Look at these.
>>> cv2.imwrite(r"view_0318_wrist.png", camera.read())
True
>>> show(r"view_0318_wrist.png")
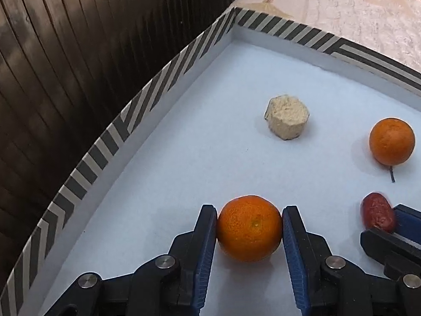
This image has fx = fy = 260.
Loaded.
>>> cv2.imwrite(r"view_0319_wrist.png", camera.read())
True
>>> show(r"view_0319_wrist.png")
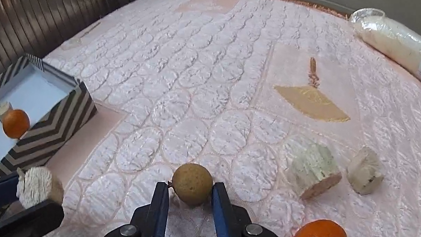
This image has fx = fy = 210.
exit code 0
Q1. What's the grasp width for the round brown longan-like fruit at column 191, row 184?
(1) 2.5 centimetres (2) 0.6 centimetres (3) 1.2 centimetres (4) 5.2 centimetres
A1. 1

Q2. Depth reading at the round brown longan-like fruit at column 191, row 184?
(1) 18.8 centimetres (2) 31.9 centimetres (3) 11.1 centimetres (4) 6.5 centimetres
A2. 3

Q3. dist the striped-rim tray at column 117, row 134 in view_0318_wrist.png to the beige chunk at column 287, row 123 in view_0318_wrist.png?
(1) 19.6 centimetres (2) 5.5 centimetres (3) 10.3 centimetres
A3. 3

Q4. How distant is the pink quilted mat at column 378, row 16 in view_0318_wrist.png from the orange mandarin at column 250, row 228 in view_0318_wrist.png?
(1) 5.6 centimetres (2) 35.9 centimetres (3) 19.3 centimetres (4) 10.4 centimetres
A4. 2

